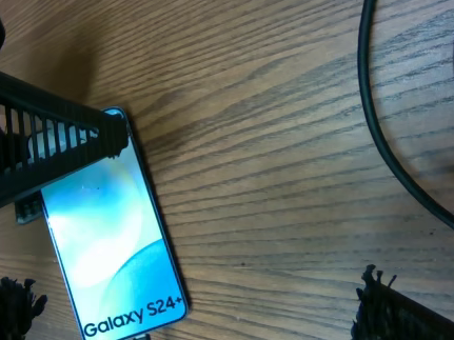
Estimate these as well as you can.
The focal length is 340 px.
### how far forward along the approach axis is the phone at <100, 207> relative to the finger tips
130 millimeters

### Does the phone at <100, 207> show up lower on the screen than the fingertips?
No

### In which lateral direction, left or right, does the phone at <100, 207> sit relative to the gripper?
Left

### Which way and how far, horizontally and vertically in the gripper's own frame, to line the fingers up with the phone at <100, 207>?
Left: 66 millimeters and down: 46 millimeters

